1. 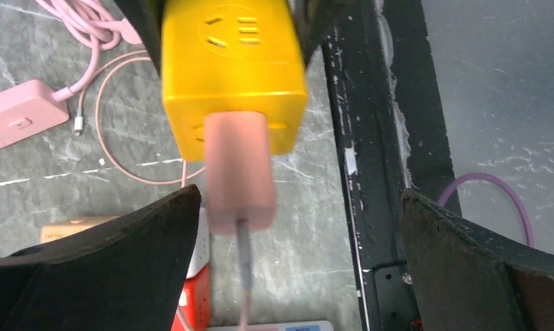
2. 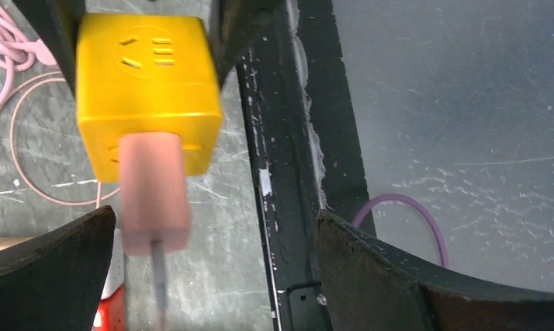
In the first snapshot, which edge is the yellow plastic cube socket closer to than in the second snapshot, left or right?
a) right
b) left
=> a
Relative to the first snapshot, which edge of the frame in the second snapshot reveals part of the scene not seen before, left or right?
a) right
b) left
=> a
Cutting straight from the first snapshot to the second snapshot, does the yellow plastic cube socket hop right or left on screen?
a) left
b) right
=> a
